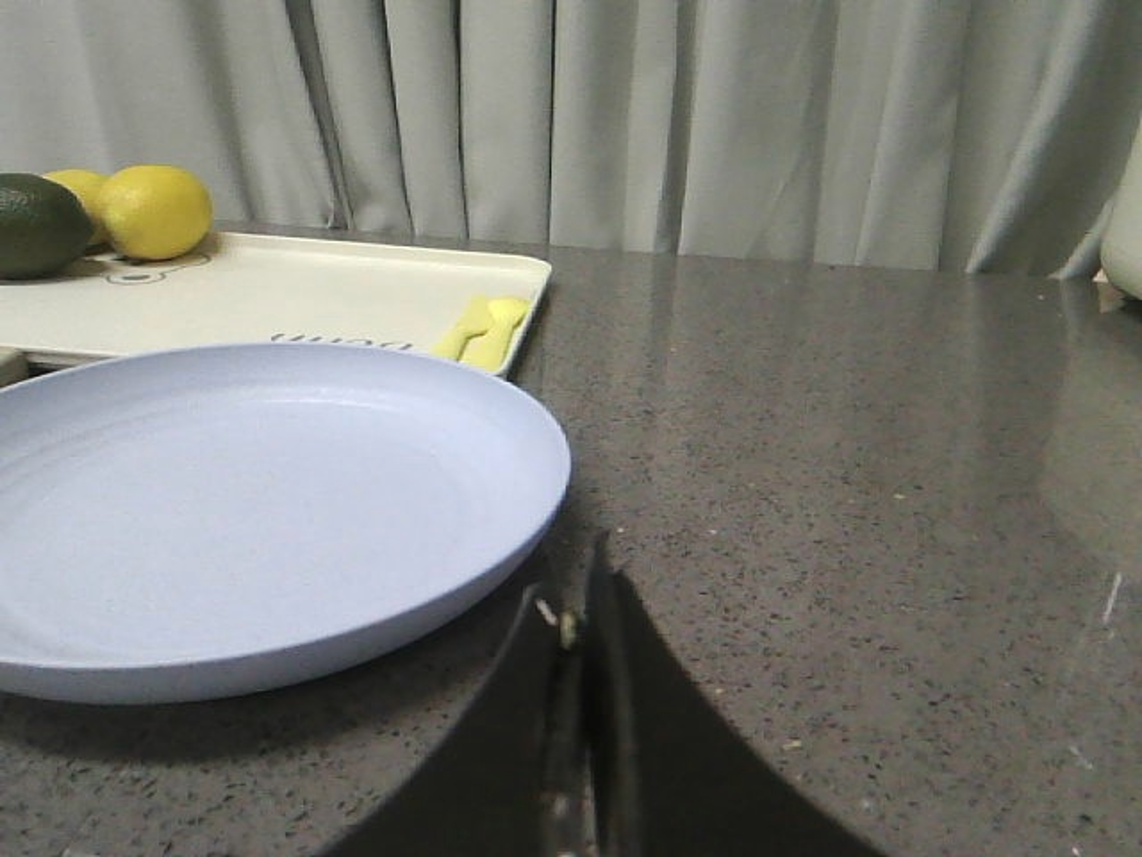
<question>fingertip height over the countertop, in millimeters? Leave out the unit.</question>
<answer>92</answer>
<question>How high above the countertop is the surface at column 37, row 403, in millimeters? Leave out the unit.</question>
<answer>25</answer>
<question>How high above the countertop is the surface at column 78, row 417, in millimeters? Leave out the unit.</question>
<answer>18</answer>
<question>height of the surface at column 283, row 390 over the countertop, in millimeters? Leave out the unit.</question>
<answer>16</answer>
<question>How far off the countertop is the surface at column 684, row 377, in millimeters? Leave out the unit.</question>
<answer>0</answer>
